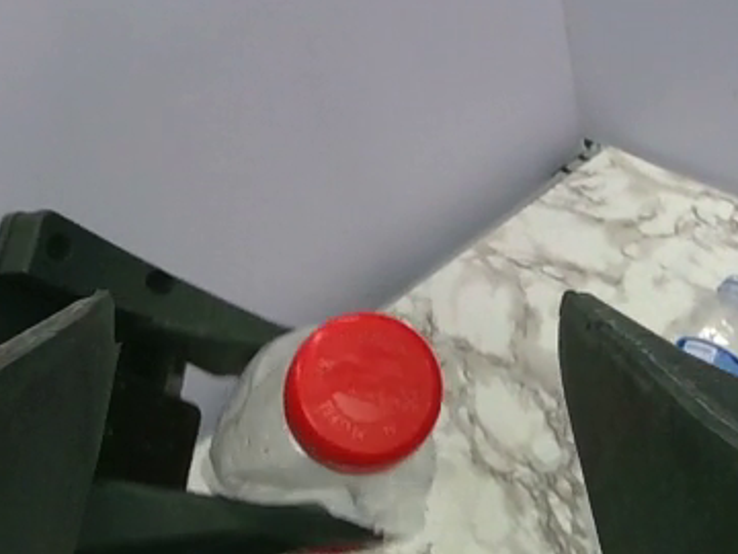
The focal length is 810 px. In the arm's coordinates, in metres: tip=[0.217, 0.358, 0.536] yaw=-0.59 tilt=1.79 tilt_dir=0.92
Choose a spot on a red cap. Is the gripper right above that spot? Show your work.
Red cap: at (365, 374)
Where the gripper would land: (356, 372)
Error right in the image ≈ 0.002 m
Error up in the image ≈ 0.000 m
Image right, in the arm's axes = (cos(yaw), sin(yaw)) = (cos(-0.59), sin(-0.59)) = (0.831, -0.556)
Image up, in the arm's axes = (-sin(yaw), cos(yaw)) = (0.556, 0.831)
Move = error right × image right + error up × image up = 0.002 × (0.831, -0.556) + 0.000 × (0.556, 0.831) = (0.002, -0.001) m
Goal = tip + move = (0.217, 0.358) + (0.002, -0.001) = (0.219, 0.357) m
Distance to move = √(0.002² + (-0.001)²) = 0.002 m
Lined up (within 0.02 m)? 0.002 < 0.02, so yes
